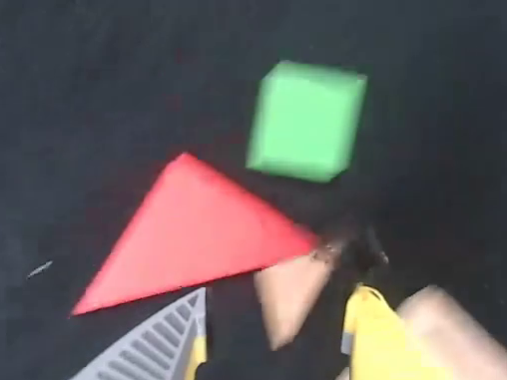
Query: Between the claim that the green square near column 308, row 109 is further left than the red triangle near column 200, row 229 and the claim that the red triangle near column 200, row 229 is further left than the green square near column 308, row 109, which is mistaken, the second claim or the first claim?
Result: the first claim
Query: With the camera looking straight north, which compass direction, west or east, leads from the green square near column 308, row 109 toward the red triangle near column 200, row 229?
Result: west
